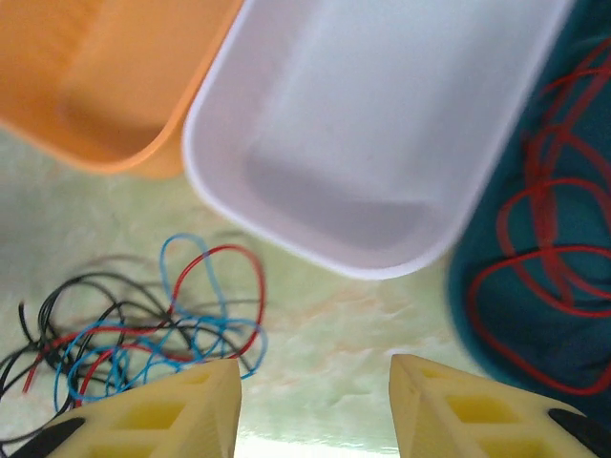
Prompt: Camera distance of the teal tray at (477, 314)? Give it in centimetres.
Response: About 23.3 centimetres.

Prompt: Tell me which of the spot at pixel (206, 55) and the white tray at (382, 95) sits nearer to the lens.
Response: The nearer one is the spot at pixel (206, 55).

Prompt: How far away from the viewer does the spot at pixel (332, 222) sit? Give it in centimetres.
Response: 25.6 centimetres from the camera.

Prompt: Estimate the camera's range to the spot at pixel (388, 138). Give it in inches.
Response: Its depth is about 10.1 inches.

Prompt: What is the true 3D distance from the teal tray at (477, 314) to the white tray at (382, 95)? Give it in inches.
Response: Roughly 6.3 inches.

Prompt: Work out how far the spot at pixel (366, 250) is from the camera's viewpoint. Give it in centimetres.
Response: Around 24.6 centimetres.

